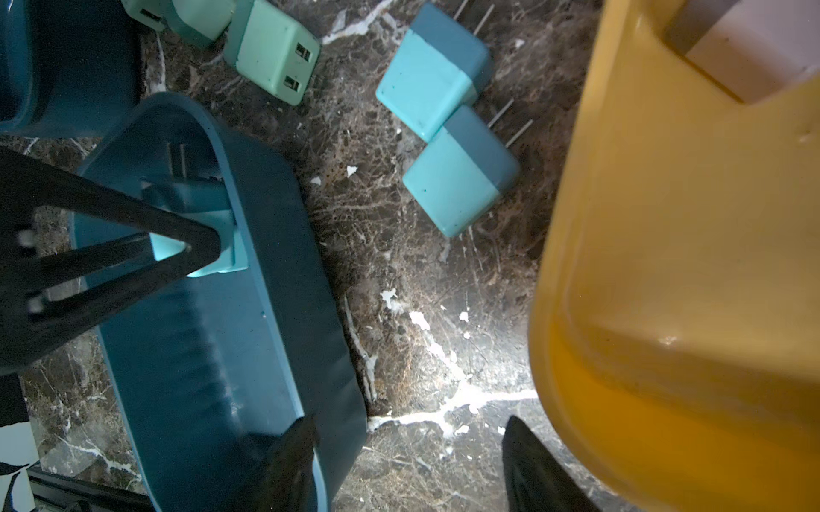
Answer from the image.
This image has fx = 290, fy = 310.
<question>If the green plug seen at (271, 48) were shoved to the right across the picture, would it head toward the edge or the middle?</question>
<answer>The middle.</answer>
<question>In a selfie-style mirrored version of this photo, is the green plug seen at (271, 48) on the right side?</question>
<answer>Yes.</answer>
